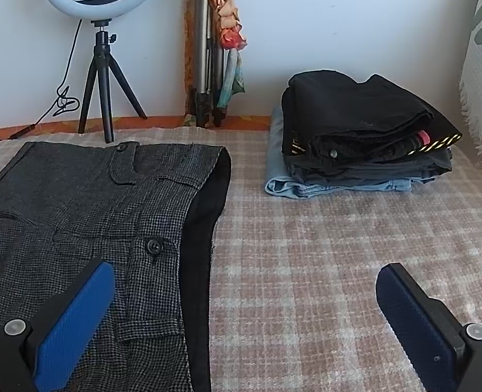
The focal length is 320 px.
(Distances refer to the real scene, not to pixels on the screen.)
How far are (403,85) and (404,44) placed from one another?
0.090m

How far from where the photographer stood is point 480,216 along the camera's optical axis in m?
0.370

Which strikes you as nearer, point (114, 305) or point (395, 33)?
point (114, 305)

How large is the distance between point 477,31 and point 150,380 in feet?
2.450

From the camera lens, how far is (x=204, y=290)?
0.923 feet

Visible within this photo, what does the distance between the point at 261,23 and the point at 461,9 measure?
460mm

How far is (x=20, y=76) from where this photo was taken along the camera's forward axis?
0.572m

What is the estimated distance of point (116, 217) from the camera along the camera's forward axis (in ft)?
1.073

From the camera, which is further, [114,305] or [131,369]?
[114,305]

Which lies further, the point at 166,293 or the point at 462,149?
the point at 462,149

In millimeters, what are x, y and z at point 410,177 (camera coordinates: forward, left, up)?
(392, -233, 22)

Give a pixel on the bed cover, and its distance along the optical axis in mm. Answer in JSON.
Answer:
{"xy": [317, 275], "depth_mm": 303}

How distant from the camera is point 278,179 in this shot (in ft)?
1.320

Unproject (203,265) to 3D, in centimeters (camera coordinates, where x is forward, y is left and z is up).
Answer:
(30.4, 3.7, -6.8)

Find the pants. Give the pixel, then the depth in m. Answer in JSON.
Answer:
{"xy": [70, 250], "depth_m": 0.288}

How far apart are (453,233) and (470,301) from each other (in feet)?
0.373

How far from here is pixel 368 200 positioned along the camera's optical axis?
40.4 centimetres

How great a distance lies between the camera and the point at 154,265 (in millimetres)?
290

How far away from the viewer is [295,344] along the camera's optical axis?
0.242 m
